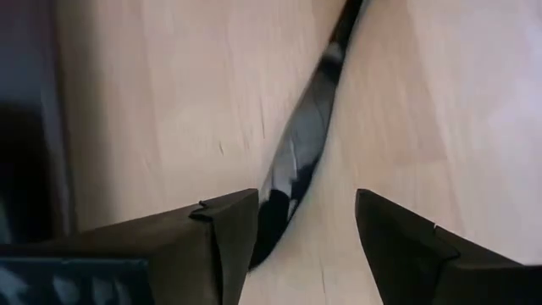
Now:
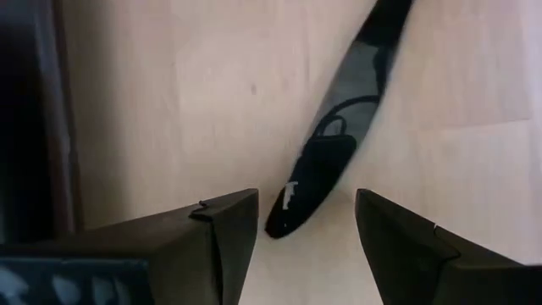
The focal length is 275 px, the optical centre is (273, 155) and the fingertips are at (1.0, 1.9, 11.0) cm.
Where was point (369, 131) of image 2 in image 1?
[316, 174]
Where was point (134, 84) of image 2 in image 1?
[123, 150]
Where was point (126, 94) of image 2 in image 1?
[117, 159]
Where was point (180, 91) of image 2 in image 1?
[162, 153]
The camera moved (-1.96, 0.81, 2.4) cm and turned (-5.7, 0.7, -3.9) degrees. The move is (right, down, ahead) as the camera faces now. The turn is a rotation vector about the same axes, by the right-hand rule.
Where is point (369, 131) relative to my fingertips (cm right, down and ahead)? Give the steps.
Match in image 1: (316, 174)
Lens distortion: small
Without the rotation = (316, 174) rotated by (5.7, -0.7, 3.9) degrees = (312, 149)
Disparity in x = 312 − 369 = -57 px
Pixels from centre = 312 − 273 = 39 px
Depth = (focal length × move right − pixels from centre × move ahead) / disparity = (275 × (-1.96) − 39 × 2.4) / (-57) = (-539 − 93.6) / (-57) = -632.6 / (-57) = 11.1 cm
Right of the camera = (x − centre x) × depth / focal length = (369 − 273) × 11.1 / 275 = 3.9 cm
Down from the camera = (y − centre y) × depth / focal length = (131 − 155) × 11.1 / 275 = -1.0 cm
From the fingertips = (right, down, depth) − fingertips = (3.9, -1.0, 11.1) − (1.0, 1.9, 11.0) = (2.9, -2.9, 0.1) cm
Between the fingers? no
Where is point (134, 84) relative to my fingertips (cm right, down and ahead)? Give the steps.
Match in image 1: (123, 150)
Lens distortion: small
Without the rotation = (123, 150) rotated by (5.7, -0.7, 3.9) degrees = (119, 112)
Disparity in y = 112 − 84 = 28 px
Pixels from centre = 112 − 155 = -43 px
Depth = (focal length × move down − pixels from centre × move ahead) / disparity = (275 × 0.81 − (-43) × 2.4) / 28 = (222.75 − (-103.2)) / 28 = 325.95 / 28 = 11.6 cm
Right of the camera = (x − centre x) × depth / focal length = (134 − 273) × 11.6 / 275 = -5.9 cm
Down from the camera = (y − centre y) × depth / focal length = (84 − 155) × 11.6 / 275 = -3.0 cm
From the fingertips = (right, down, depth) − fingertips = (-5.9, -3.0, 11.6) − (1.0, 1.9, 11.0) = (-6.9, -4.9, 0.6) cm
Between the fingers? no
